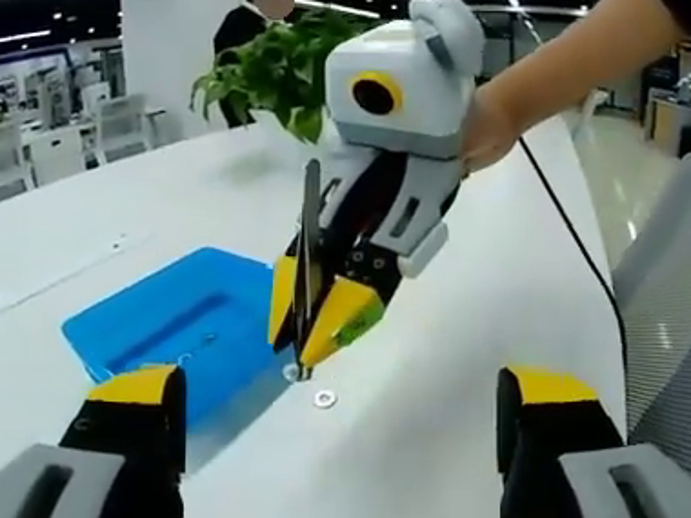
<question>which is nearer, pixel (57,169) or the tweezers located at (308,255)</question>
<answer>tweezers located at (308,255)</answer>
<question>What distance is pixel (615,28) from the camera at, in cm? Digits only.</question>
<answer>19.3</answer>
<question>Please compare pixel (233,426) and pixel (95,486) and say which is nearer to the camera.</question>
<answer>pixel (95,486)</answer>
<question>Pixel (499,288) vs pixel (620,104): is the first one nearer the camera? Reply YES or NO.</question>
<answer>YES</answer>
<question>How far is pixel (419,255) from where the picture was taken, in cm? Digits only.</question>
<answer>18.3</answer>
